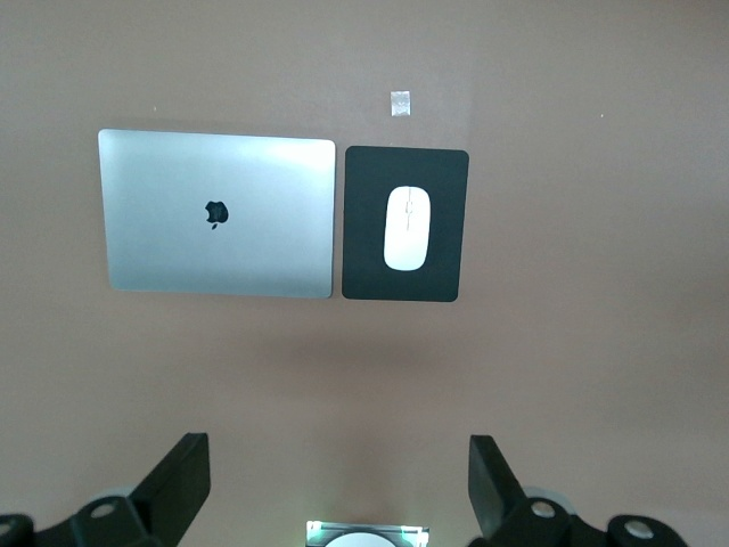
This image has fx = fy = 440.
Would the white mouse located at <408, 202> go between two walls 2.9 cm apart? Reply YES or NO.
NO
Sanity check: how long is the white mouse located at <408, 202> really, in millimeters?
around 114 mm
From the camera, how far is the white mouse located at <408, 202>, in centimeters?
around 59.1 cm
